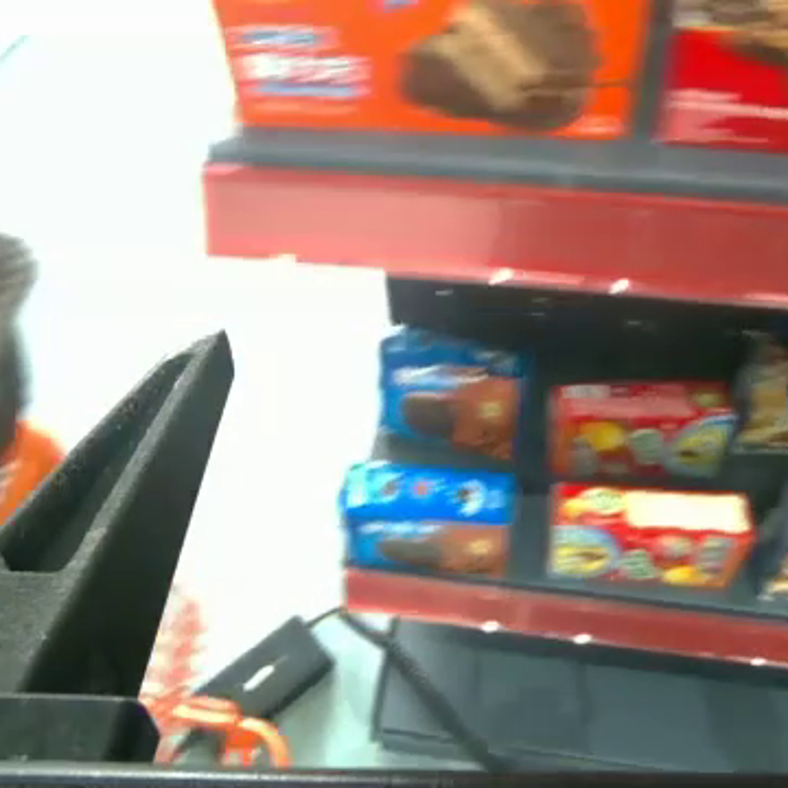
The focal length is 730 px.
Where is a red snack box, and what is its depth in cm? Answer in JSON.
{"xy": [631, 535], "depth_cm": 55.3}
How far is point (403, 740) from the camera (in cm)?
84.1
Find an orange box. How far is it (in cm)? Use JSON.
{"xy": [465, 66], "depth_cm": 27.4}
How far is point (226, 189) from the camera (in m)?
0.294
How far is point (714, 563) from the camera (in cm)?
56.4
